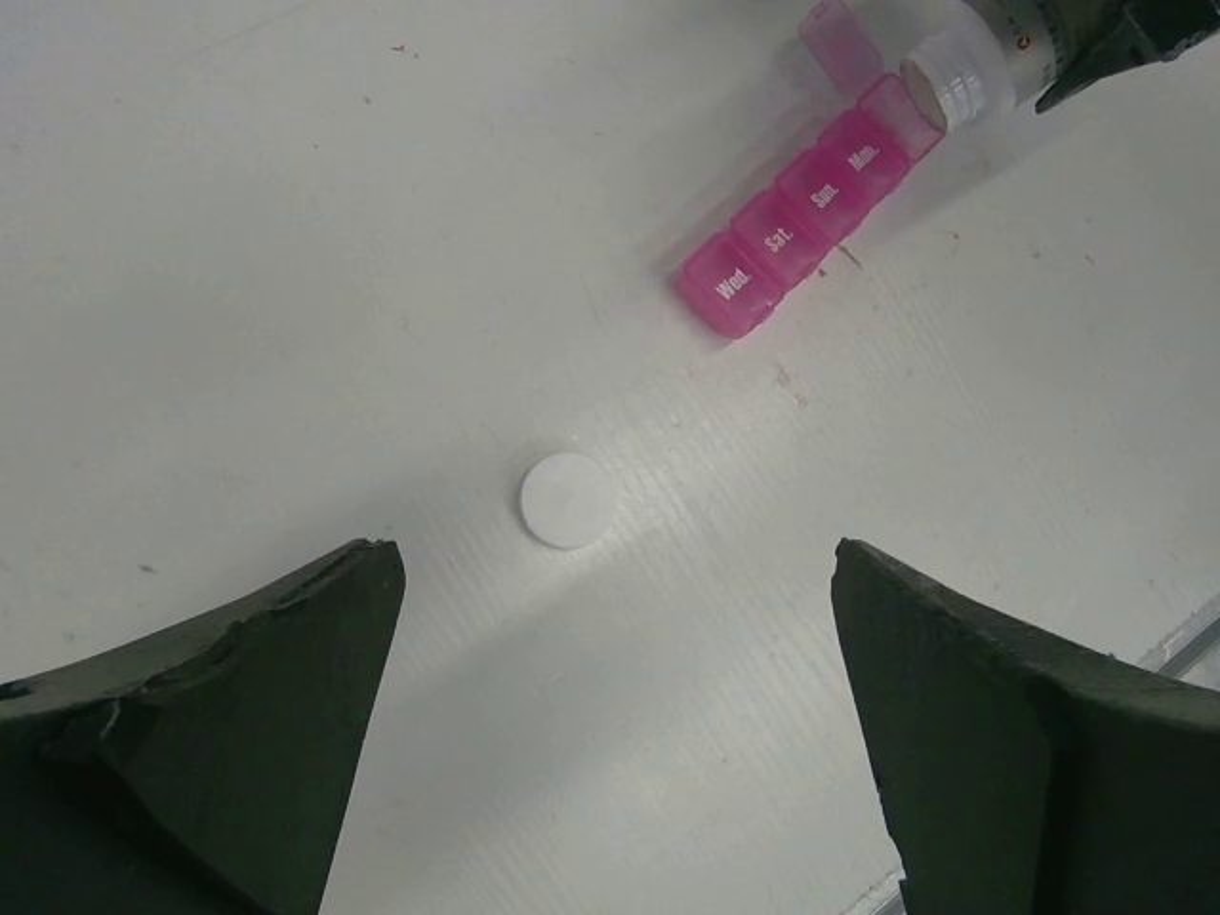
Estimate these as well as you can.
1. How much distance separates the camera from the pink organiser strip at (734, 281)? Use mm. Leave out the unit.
306
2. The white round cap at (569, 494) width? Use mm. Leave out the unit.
39
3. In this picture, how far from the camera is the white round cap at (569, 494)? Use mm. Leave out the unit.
307
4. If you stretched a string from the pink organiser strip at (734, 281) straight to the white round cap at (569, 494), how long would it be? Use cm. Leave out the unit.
11.1
